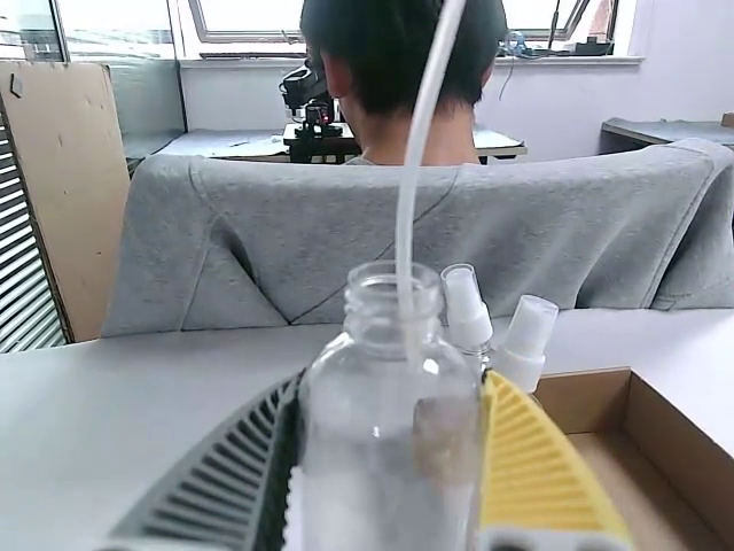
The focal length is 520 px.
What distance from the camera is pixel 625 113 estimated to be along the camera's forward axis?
2251mm

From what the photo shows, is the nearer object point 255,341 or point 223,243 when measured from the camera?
point 223,243

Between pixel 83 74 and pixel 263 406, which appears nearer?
pixel 263 406

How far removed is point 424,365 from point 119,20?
60.09 inches

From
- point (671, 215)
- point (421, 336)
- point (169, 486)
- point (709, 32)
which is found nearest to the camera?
point (169, 486)

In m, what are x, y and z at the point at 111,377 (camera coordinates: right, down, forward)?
(-0.223, 0.087, 0.451)

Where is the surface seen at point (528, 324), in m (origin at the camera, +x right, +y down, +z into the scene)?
(0.075, 0.022, 0.243)

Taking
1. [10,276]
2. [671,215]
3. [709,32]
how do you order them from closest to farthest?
[671,215], [10,276], [709,32]

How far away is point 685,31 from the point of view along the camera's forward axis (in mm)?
2136

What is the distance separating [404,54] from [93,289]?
836mm

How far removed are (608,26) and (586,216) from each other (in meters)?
2.185

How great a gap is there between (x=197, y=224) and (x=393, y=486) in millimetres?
302

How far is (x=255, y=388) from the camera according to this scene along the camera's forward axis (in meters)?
0.429

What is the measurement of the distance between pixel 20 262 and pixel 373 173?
0.762 meters

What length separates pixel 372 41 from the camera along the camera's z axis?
45.5cm

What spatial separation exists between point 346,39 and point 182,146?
4.217 feet

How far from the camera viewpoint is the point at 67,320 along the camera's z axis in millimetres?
938

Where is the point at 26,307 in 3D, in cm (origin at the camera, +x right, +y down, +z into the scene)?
(-56.9, 5.1, 86.3)

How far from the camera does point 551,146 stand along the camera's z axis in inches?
89.92

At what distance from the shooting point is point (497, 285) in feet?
1.509

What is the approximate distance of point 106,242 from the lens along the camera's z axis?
1065 mm

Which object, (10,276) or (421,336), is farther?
(10,276)

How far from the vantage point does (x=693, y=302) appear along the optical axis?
0.523 m
